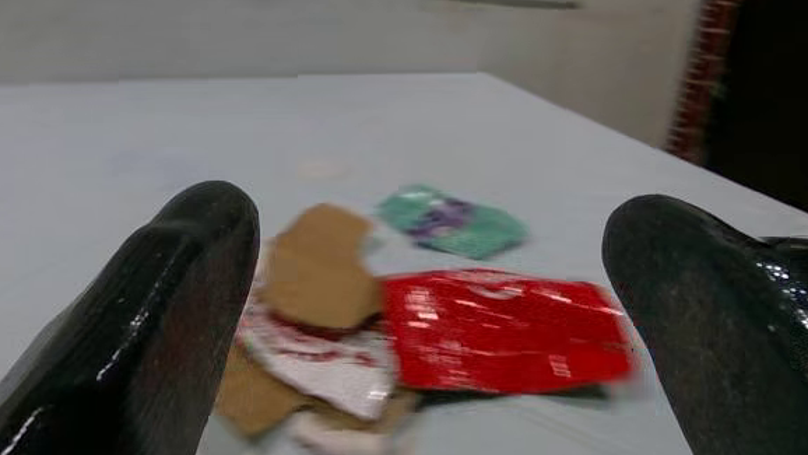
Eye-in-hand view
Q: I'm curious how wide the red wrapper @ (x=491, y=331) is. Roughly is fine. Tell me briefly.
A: To fit around the red wrapper @ (x=491, y=331), the fingers should spread 59 mm.
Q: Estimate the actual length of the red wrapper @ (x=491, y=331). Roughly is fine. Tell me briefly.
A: The true length of the red wrapper @ (x=491, y=331), not its pixel size, is 109 mm.
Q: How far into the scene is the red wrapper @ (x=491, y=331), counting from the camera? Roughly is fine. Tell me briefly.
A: From the viewpoint of this photo, the red wrapper @ (x=491, y=331) is 268 mm away.
